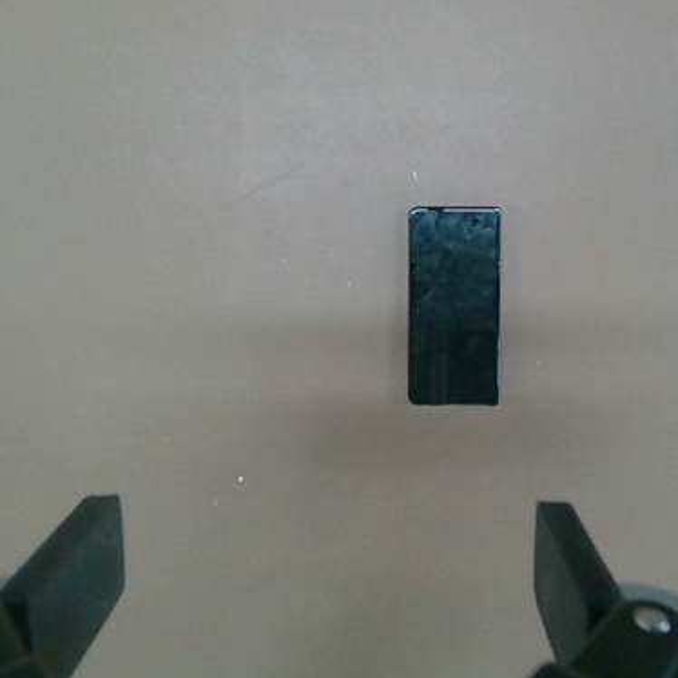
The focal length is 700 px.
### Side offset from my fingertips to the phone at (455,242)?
right 2.9 in

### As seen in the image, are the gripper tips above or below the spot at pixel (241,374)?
below

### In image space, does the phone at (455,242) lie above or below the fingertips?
above

